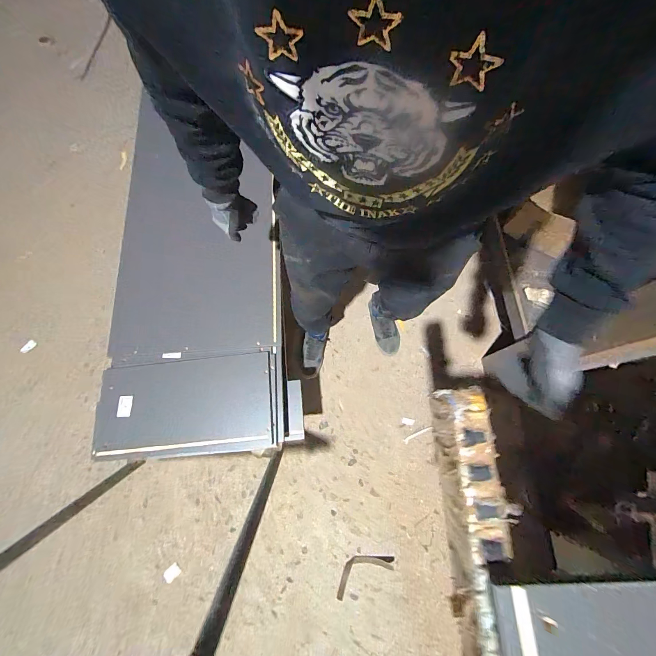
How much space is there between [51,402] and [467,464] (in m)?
1.787

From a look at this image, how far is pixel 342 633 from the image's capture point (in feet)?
3.641

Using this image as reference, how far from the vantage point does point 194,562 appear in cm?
119.5

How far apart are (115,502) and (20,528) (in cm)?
33.6

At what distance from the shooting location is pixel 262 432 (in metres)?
0.940

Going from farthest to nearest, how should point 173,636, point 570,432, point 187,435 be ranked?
1. point 570,432
2. point 173,636
3. point 187,435

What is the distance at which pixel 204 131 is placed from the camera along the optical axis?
438 millimetres

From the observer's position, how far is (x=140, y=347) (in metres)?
1.050

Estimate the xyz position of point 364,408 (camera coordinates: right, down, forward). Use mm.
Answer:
(153, 339, 1328)

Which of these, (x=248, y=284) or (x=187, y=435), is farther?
(x=248, y=284)

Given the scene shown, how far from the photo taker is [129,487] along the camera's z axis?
50.22 inches

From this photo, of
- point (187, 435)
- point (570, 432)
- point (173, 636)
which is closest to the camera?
point (187, 435)

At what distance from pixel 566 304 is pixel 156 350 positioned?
1102 mm

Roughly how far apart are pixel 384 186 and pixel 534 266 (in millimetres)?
963

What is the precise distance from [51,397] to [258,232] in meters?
1.270

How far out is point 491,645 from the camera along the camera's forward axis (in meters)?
0.327

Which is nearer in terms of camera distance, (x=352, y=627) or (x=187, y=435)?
(x=187, y=435)

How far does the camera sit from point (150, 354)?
104.8cm

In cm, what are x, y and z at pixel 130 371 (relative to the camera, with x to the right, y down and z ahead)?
(-64.7, 14.3, 103.2)

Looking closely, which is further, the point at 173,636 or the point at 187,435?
the point at 173,636

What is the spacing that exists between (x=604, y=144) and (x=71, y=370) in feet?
6.315

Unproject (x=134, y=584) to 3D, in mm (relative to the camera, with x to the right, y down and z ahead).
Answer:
(-748, 991, 1215)

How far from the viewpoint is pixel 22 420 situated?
1.428 meters
